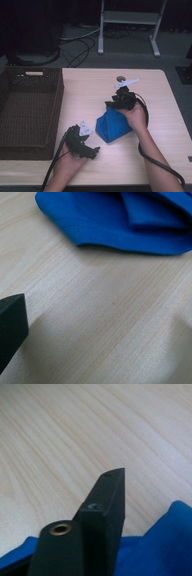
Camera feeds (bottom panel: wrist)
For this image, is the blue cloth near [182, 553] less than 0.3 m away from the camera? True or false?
True

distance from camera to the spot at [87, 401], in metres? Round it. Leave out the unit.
0.21

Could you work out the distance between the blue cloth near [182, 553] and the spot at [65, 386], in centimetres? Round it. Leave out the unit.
18

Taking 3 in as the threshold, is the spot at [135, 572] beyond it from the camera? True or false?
True

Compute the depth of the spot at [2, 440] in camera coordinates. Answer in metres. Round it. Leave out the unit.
0.22

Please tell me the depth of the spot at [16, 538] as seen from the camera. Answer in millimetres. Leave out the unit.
171

